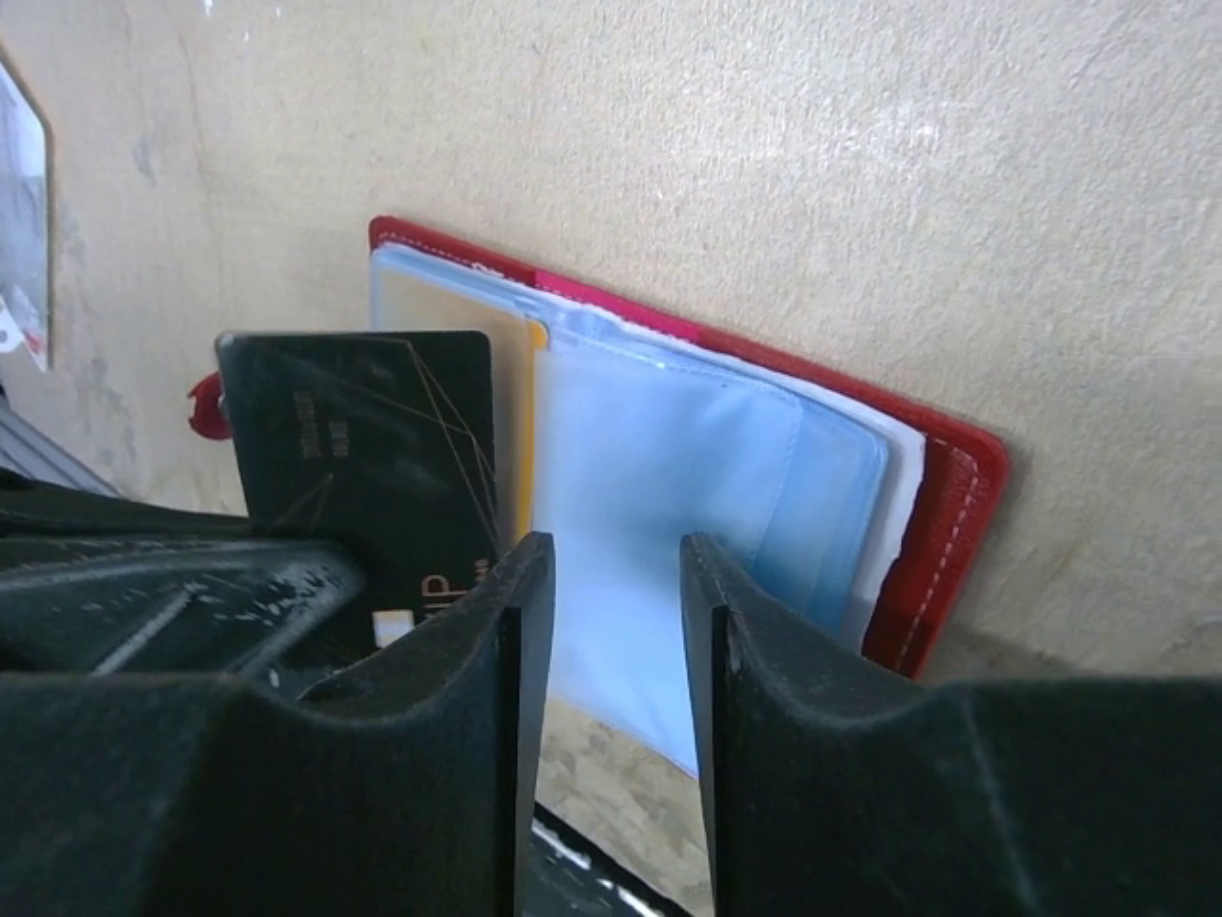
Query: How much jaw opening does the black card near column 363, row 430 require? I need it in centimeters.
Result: 5.5 centimeters
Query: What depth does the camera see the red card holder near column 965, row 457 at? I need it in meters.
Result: 0.116 meters
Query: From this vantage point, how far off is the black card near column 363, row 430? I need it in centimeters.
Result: 16.3 centimeters
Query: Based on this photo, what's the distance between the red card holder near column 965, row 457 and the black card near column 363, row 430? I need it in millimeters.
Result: 120 millimeters
